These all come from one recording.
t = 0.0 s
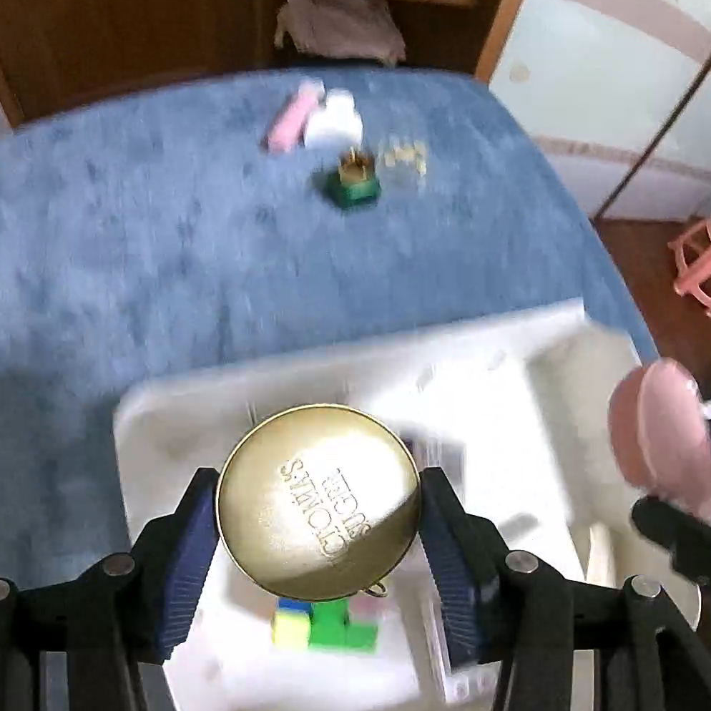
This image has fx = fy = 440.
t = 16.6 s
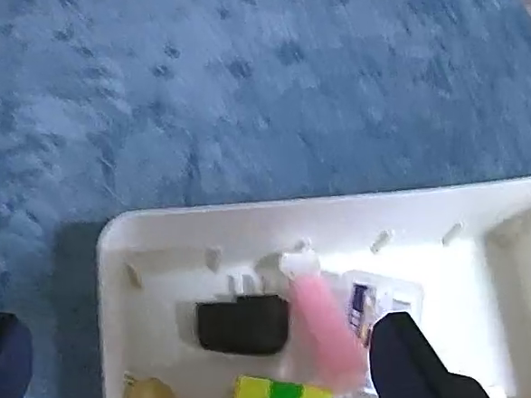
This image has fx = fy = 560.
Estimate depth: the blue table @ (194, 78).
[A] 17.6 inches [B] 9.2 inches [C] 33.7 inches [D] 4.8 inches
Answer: A
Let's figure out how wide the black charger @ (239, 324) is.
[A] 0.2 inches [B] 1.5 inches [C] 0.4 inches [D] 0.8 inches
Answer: B
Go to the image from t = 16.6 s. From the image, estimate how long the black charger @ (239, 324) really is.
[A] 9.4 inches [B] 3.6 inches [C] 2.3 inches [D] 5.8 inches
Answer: C
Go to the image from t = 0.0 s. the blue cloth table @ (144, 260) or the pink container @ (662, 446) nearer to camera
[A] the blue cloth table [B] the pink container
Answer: B
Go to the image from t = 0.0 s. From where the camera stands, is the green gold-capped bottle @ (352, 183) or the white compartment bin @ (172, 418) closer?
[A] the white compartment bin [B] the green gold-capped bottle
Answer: A
